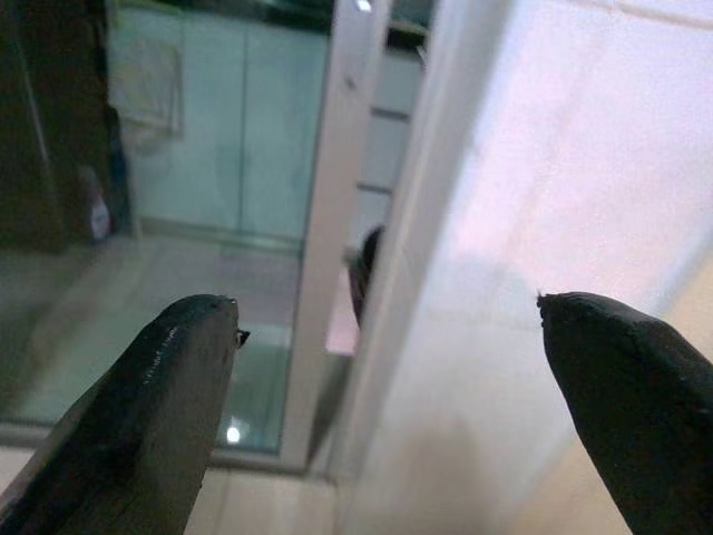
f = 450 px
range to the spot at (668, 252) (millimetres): 396
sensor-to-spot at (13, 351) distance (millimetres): 869
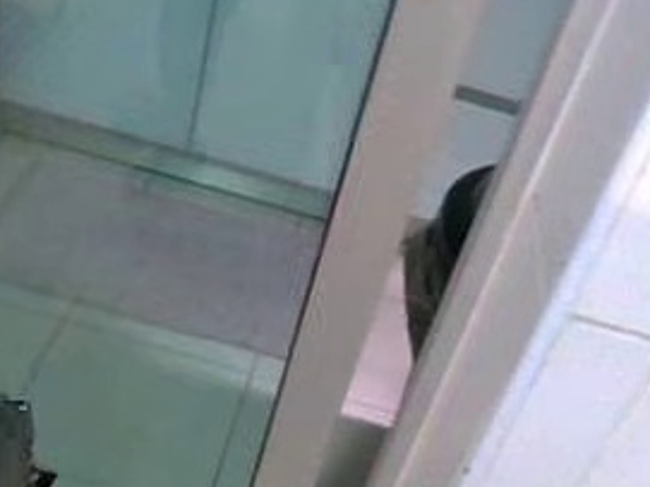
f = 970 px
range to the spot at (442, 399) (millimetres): 676
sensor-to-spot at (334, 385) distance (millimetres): 776
